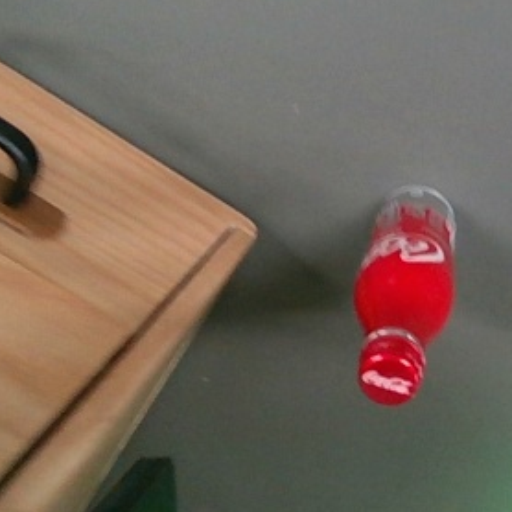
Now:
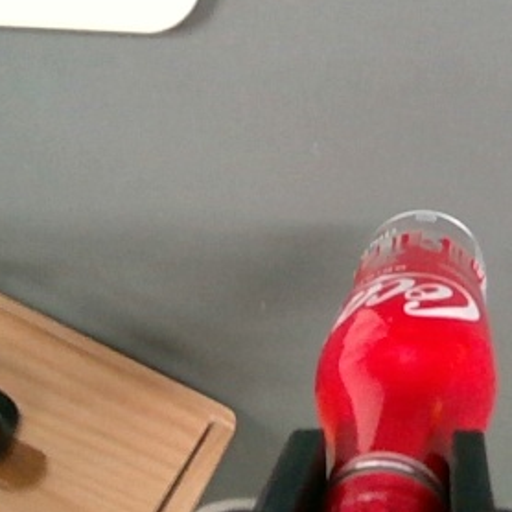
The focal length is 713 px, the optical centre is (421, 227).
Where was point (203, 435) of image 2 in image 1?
[224, 235]
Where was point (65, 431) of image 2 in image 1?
[83, 199]
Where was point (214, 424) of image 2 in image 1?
[235, 230]
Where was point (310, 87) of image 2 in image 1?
out of view
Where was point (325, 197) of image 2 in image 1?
out of view
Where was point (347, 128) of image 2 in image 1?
out of view
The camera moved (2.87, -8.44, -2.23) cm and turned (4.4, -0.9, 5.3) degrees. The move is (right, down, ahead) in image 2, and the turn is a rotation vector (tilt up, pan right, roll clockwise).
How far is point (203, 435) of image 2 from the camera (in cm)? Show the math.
Match in image 1: (224, 235)
Lens distortion: small
With the camera's turn undone = (224, 235) rotated by (-4.4, 0.9, -5.3) degrees = (239, 307)
Parallax in y = 307 − 435 = -128 px
Pixels from centre = 307 − 227 = 80 px
Depth = (focal length × move down − pixels from centre × move ahead) ÷ parallax = (713 × (-8.44) − 80 × (-2.23)) ÷ (-128) = (-6017.72 − (-178.4)) ÷ (-128) = -5839.32 ÷ (-128) = 45.6 cm
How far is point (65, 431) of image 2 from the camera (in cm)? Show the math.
Match in image 1: (83, 199)
Lens distortion: small
With the camera's turn undone = (83, 199) rotated by (-4.4, 0.9, -5.3) degrees = (97, 284)
Parallax in y = 284 − 431 = -147 px
Pixels from centre = 284 − 227 = 57 px
Depth = (focal length × move down − pixels from centre × move ahead) ÷ parallax = (713 × (-8.44) − 57 × (-2.23)) ÷ (-147) = (-6017.72 − (-127.11)) ÷ (-147) = -5890.61 ÷ (-147) = 40.1 cm
